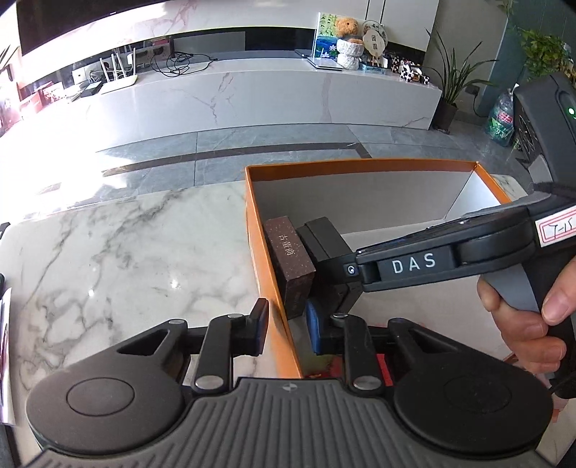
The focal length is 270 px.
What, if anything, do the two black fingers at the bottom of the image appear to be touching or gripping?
The wall of the orange-rimmed container

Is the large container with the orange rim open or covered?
The large container is open at the top, with no lid over it.

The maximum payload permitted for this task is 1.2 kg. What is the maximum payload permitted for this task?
1.2 kg

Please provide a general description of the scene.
A hand-held gripper is positioned over a marble-patterned surface in an indoor room, beside a light-coloured container. A person's hand is visible at the right, near a second black device labelled "Robotiq". In the background are a grey tiled floor, a long white marble-patterned unit bearing various small items, and some green plants.

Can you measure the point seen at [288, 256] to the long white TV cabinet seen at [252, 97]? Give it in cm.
roughly 119.4 cm

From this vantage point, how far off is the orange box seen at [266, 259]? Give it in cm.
16.6 cm from the camera.

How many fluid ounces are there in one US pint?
16 US fluid ounces

